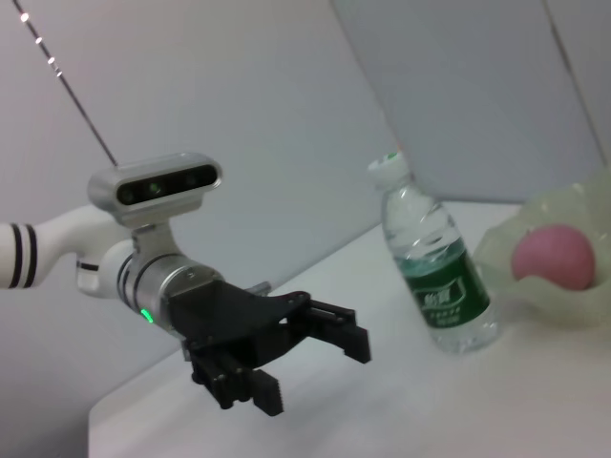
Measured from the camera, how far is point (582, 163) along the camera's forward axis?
0.618 metres

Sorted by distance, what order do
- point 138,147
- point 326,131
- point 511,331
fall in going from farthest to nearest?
point 326,131
point 138,147
point 511,331

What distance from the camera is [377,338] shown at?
0.592m

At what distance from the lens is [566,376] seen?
0.410m

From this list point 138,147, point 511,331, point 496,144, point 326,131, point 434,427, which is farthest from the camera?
point 326,131

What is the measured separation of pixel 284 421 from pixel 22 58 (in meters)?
0.573

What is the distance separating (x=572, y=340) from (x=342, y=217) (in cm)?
52.9

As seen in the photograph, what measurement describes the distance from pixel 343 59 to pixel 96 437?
0.639 metres

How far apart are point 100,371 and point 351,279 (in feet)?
1.246

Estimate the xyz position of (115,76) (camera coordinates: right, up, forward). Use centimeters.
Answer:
(-26.8, 21.0, 79.8)

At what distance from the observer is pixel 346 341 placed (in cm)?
38.1

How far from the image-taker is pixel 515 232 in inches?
22.07

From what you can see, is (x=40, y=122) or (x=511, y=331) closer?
(x=511, y=331)

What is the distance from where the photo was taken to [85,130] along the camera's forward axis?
79.1cm

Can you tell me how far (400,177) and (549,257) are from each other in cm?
13.9

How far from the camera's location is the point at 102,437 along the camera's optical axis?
69.0 cm

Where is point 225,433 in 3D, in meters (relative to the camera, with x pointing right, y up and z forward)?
(-0.083, -0.196, 0.560)

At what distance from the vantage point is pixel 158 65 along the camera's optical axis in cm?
81.6

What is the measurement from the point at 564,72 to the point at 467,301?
10.44 inches

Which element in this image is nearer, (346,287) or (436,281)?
(436,281)

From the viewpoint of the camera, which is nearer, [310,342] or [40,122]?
[310,342]

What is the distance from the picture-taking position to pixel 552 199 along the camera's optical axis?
22.59 inches

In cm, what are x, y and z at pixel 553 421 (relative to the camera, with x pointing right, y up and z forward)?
(15.6, -12.3, 37.7)
